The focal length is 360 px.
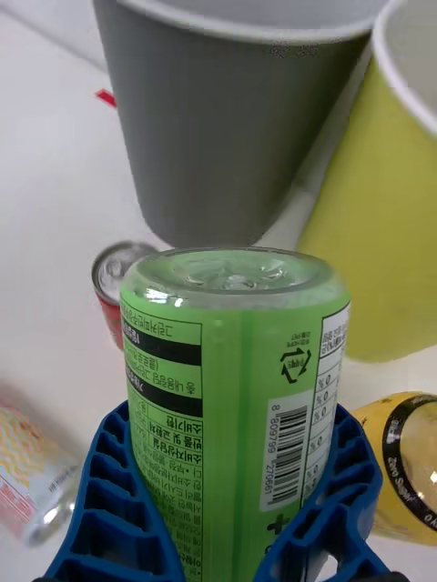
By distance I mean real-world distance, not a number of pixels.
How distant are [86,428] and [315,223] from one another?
0.245 meters

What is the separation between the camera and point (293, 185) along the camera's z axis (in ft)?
1.457

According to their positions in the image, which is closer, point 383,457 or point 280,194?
point 383,457

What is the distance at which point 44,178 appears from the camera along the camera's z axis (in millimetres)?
404

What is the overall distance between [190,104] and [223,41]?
1.88 inches

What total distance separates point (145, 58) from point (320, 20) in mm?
182

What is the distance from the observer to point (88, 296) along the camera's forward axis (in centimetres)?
34.1

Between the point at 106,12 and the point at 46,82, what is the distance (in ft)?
1.216

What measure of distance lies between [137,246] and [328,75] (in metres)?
0.160

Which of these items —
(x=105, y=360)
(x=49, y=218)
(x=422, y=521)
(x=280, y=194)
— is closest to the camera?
(x=422, y=521)

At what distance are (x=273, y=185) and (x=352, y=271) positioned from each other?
0.106m

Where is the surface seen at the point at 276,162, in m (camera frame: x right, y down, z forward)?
(0.045, -0.099, 0.271)

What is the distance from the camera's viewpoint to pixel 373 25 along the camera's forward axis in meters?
0.191

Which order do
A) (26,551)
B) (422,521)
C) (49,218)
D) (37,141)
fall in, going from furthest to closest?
(37,141)
(49,218)
(26,551)
(422,521)

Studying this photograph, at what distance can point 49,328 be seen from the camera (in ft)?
1.052

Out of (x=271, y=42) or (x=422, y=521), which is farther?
(x=271, y=42)

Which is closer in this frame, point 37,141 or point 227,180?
point 227,180

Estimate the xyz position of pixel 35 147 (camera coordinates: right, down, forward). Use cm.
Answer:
(-21.9, -17.3, 42.5)

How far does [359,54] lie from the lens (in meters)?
0.210

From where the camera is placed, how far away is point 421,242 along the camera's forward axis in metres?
0.185

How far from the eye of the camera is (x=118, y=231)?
0.381 m

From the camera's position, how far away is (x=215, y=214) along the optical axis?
316 millimetres

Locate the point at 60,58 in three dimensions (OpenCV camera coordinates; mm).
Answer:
(-229, -341, 516)
